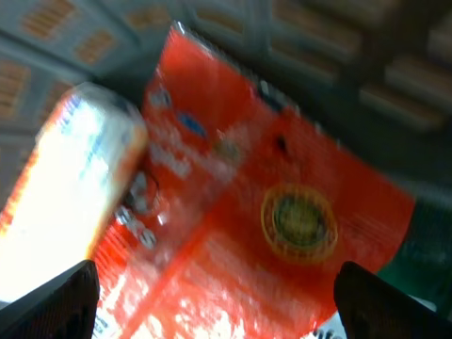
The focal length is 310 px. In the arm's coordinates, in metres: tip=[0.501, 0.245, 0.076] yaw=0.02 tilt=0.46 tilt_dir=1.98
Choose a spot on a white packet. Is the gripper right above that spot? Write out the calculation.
White packet: at (61, 197)
Spot straight below the gripper: (218, 262)
Gap right in the picture ≈ -0.048 m
Gap up in the picture ≈ 0.024 m
Picture right, in the arm's axes = (cos(yaw), sin(yaw)) = (cos(0.02), sin(0.02)) = (1.000, 0.020)
Picture up, in the arm's axes = (-sin(yaw), cos(yaw)) = (-0.020, 1.000)
Move = gap right × picture right + gap up × picture up = -0.048 × (1.000, 0.020) + 0.024 × (-0.020, 1.000) = (-0.048, 0.023) m
Target = tip + move = (0.501, 0.245) + (-0.048, 0.023) = (0.453, 0.268) m
Length of the move = √((-0.048)² + 0.023²) = 0.053 m
Lined up (within 0.02 m)? 0.053 ≥ 0.02, so no
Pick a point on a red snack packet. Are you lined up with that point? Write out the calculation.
Red snack packet: at (268, 207)
Spot straight below the gripper: (218, 262)
Gap right in the picture ≈ 0.017 m
Gap up in the picture ≈ 0.020 m
Picture right, in the arm's axes = (cos(yaw), sin(yaw)) = (cos(0.02), sin(0.02)) = (1.000, 0.020)
Picture up, in the arm's axes = (-sin(yaw), cos(yaw)) = (-0.020, 1.000)
Move = gap right × picture right + gap up × picture up = 0.017 × (1.000, 0.020) + 0.020 × (-0.020, 1.000) = (0.017, 0.020) m
Target = tip + move = (0.501, 0.245) + (0.017, 0.020) = (0.518, 0.265) m
Length of the move = √(0.017² + 0.020²) = 0.026 m
Lined up (within 0.02 m)? 0.026 ≥ 0.02, so no
